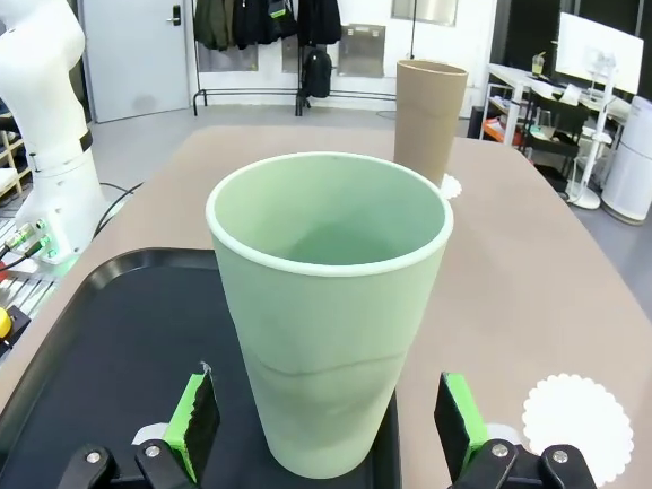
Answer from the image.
- Of the two, pixel 448,80 and pixel 642,236, which one is farther back?
= pixel 642,236
- How far off is pixel 41,87 from whoever took this picture, in inches? Number only.
= 17.2
- I'd like the distance from the camera to pixel 399,244. Report lengths in inches. Number only.
= 6.8
